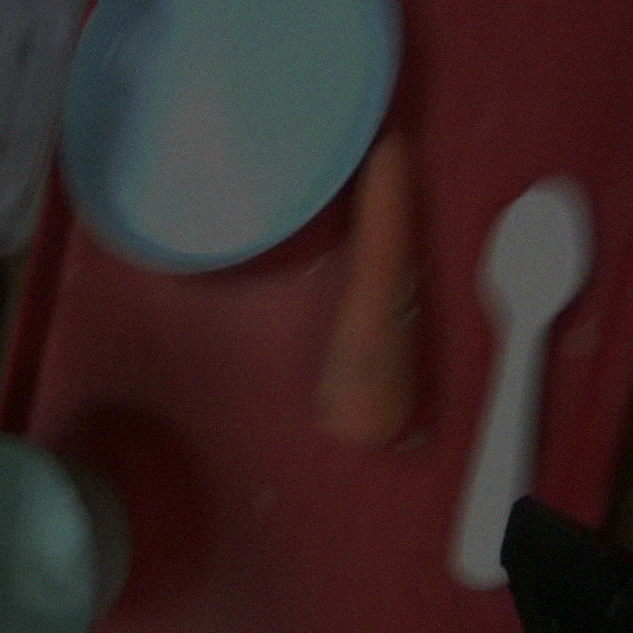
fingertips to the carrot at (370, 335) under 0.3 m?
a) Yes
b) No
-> a) Yes
